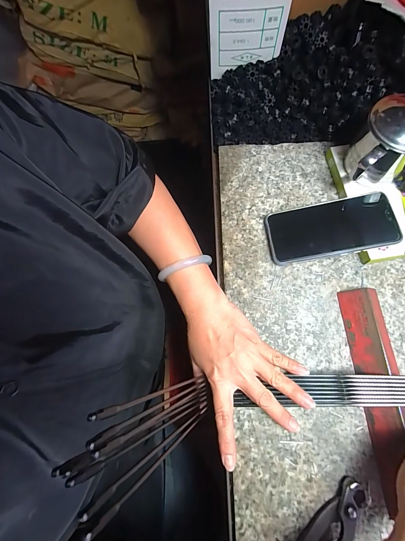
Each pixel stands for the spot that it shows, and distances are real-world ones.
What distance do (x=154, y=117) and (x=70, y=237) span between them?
1.176 metres

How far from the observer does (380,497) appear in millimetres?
275

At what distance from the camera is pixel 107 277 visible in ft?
0.954

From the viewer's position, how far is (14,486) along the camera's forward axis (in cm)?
19.9

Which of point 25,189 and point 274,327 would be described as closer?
point 25,189

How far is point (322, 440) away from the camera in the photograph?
291 millimetres

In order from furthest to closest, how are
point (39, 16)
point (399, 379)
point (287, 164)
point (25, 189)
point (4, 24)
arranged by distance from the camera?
1. point (4, 24)
2. point (39, 16)
3. point (287, 164)
4. point (399, 379)
5. point (25, 189)

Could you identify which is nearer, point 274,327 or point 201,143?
point 274,327

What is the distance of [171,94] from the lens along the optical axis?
1.006 m

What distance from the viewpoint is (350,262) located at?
33.4 centimetres

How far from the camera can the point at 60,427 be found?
227mm

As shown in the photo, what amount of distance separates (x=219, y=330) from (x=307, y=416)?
0.140 meters

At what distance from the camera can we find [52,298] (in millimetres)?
232

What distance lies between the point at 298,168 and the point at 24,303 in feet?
1.231

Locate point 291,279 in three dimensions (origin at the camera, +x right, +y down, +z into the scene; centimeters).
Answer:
(11.8, 1.0, 33.5)

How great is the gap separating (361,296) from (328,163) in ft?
0.670

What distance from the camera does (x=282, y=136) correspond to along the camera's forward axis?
0.394m

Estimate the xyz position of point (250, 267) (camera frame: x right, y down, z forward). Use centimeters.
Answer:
(6.6, -0.6, 34.3)

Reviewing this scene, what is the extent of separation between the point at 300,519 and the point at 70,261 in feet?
1.132

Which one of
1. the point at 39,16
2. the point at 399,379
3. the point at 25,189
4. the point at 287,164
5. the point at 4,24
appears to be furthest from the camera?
the point at 4,24

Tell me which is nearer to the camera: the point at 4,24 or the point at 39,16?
the point at 39,16

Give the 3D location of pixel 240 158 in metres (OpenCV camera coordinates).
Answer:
(0.060, -0.174, 0.384)

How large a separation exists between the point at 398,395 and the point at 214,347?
0.655 feet
